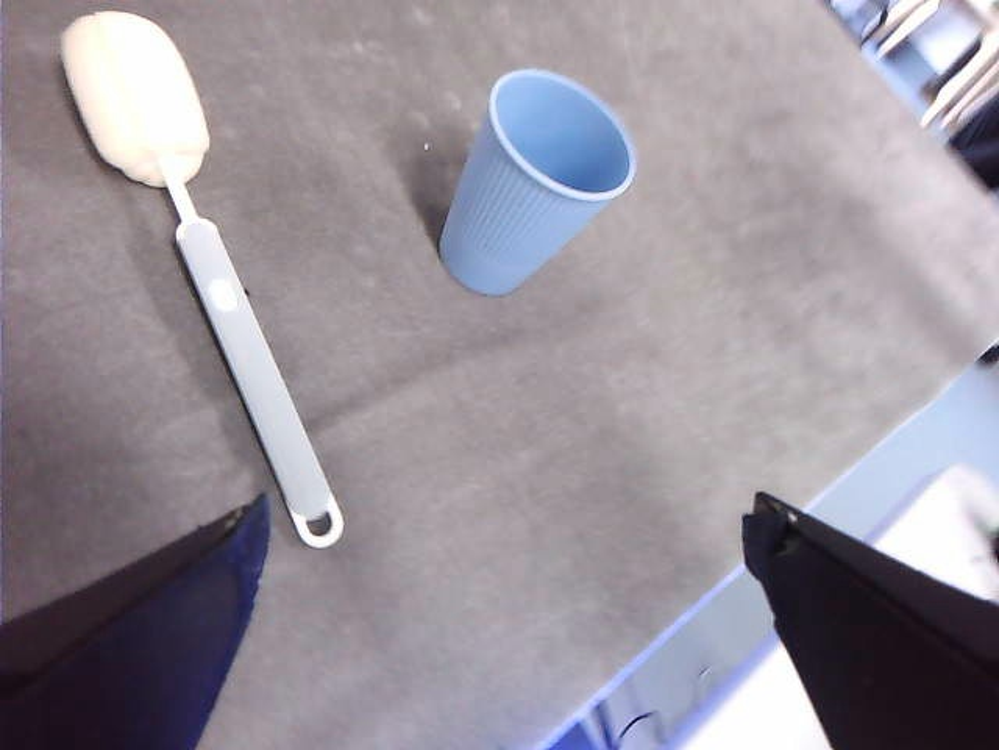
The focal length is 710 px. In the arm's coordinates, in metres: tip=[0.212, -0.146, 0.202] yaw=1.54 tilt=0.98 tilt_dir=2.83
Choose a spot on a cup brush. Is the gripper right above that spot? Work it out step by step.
Cup brush: at (236, 328)
Going straight down, the gripper lands at: (321, 688)
Offset right in the picture ≈ -0.063 m
Offset up in the picture ≈ 0.145 m
Picture right, in the arm's axes = (cos(yaw), sin(yaw)) = (cos(1.54), sin(1.54)) = (0.031, 1.000)
Picture up, in the arm's axes = (-sin(yaw), cos(yaw)) = (-1.000, 0.031)
Move = offset right × picture right + offset up × picture up = -0.063 × (0.031, 1.000) + 0.145 × (-1.000, 0.031) = (-0.147, -0.059) m
New position = tip + move = (0.212, -0.146) + (-0.147, -0.059) = (0.065, -0.205) m
Distance to move = √((-0.147)² + (-0.059)²) = 0.158 m
Lined up (within 0.02 m)? 0.158 ≥ 0.02, so no
